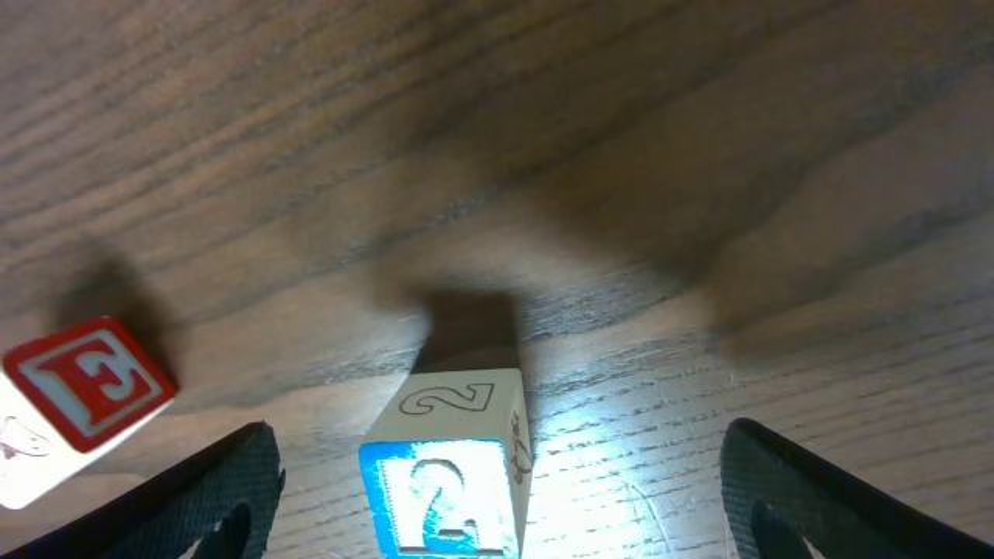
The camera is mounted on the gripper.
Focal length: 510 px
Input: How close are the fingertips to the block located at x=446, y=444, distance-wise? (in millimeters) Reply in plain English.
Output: Looks like 9 mm.
